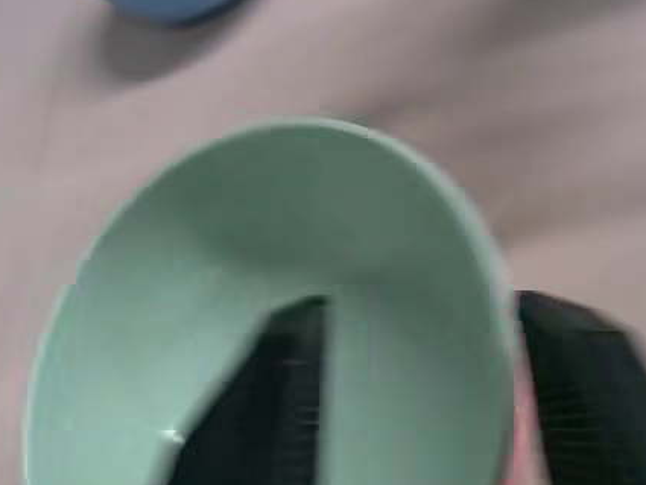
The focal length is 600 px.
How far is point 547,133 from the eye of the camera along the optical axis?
237 mm

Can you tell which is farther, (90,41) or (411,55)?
(90,41)

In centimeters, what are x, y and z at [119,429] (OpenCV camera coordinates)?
(-5.7, 5.3, 17.1)

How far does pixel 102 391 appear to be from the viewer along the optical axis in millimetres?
174

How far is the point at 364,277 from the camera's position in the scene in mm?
146

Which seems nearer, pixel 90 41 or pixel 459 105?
pixel 459 105

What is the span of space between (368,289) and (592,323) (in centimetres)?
7.5

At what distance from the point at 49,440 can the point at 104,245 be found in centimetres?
5.5

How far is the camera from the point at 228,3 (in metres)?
0.380

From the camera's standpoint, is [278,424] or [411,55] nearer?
[278,424]

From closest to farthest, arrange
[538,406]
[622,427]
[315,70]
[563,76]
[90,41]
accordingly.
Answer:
[622,427] < [538,406] < [563,76] < [315,70] < [90,41]

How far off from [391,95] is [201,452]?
24.2 centimetres

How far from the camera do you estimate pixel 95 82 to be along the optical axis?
40.4cm

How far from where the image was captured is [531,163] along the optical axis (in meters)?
0.233

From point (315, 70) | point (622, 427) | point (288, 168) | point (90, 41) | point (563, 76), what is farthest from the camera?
point (90, 41)

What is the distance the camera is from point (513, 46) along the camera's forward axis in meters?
0.269

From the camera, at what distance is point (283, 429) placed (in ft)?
0.214

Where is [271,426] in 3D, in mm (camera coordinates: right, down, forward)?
(-6, 20, 65)

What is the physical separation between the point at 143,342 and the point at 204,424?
0.119m

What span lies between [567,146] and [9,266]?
298mm

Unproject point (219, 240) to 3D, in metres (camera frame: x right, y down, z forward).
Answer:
(-0.028, 0.000, 0.166)

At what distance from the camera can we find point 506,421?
9.1cm

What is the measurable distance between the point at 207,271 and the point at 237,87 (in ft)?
0.630
